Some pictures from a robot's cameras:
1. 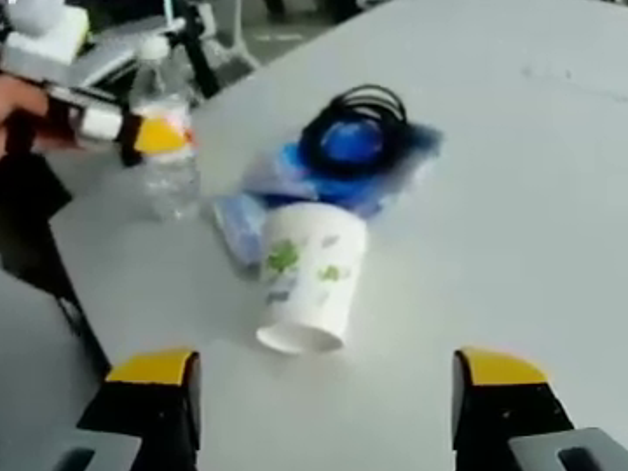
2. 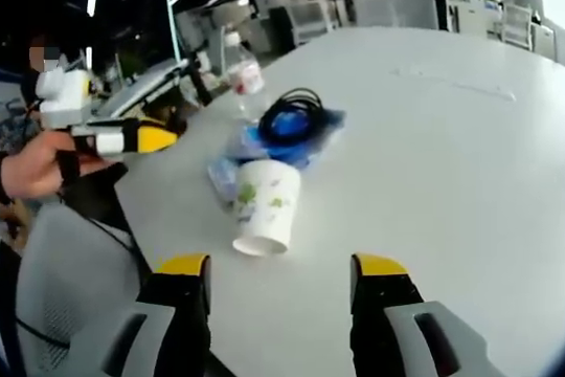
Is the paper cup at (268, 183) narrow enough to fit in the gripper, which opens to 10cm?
Yes
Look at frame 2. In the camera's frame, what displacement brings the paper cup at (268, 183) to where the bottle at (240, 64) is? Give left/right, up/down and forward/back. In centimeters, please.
Left 5cm, up 19cm, forward 15cm
